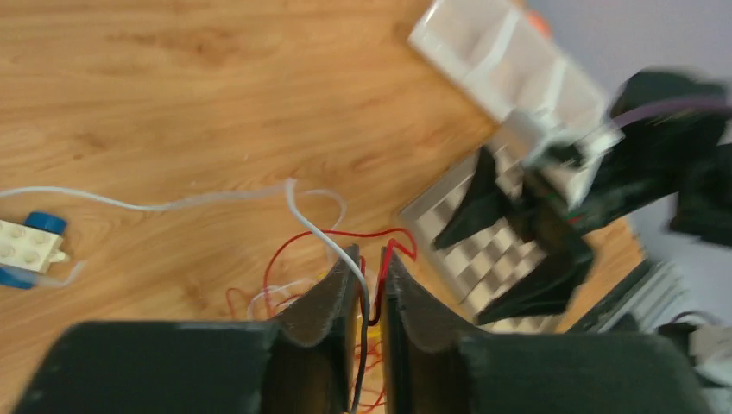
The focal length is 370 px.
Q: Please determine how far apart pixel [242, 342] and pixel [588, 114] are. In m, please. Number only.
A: 0.787
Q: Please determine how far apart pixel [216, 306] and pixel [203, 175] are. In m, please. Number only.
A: 0.140
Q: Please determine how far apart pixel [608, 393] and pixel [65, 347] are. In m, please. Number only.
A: 0.048
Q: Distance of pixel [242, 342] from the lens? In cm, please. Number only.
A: 3.3
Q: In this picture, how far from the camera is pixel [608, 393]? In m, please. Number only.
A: 0.031
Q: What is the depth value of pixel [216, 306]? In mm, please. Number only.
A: 377
